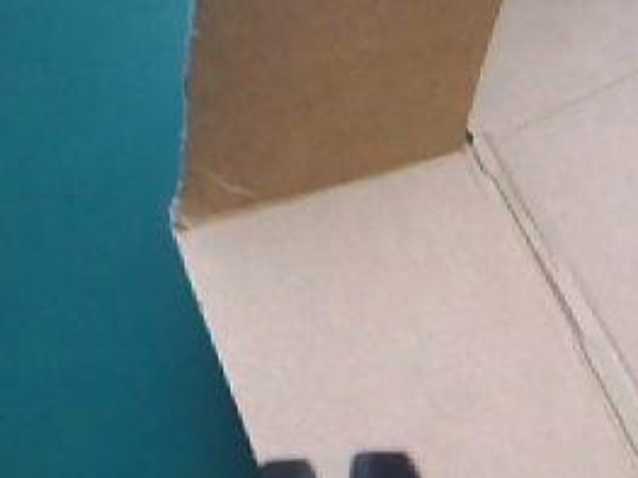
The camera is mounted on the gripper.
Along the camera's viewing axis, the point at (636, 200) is 353 mm out.
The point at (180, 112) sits 396 mm from the camera.
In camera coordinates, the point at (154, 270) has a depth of 382 mm.
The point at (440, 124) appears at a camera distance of 357 mm.
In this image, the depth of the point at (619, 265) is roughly 349 mm.
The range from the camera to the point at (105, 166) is 396 mm.
